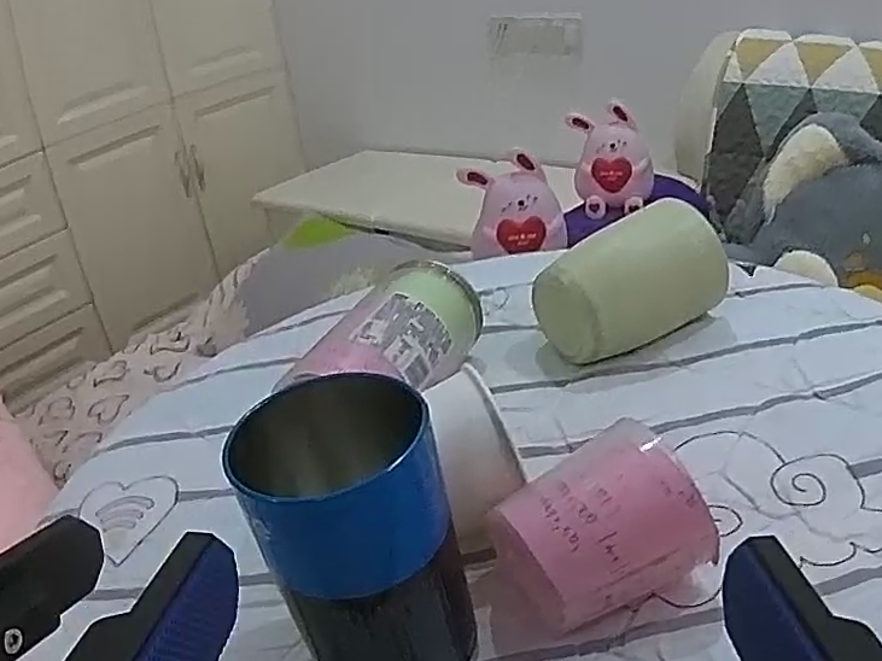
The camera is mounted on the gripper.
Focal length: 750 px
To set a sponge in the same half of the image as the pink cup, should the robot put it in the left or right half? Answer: right
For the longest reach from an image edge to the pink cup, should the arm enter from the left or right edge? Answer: left
